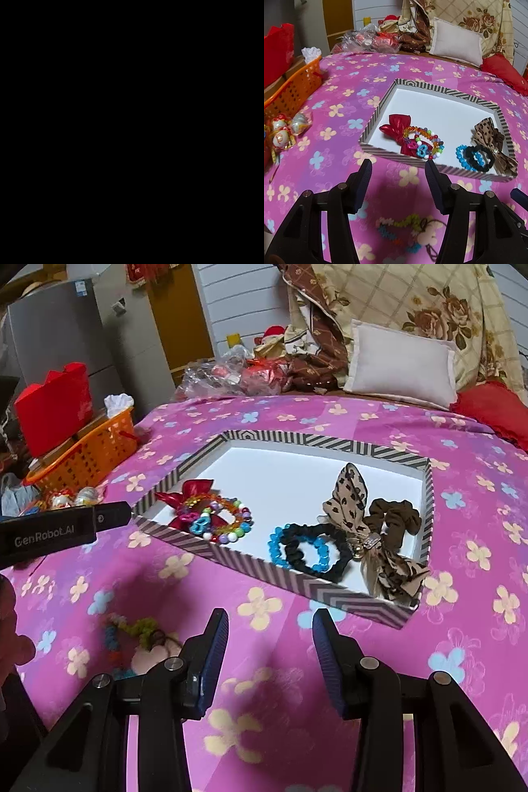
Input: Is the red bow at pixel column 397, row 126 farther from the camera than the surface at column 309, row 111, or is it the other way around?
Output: surface at column 309, row 111
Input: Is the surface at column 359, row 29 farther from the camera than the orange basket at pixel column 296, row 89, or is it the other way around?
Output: surface at column 359, row 29
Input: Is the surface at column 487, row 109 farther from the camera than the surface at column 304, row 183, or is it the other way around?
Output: surface at column 487, row 109
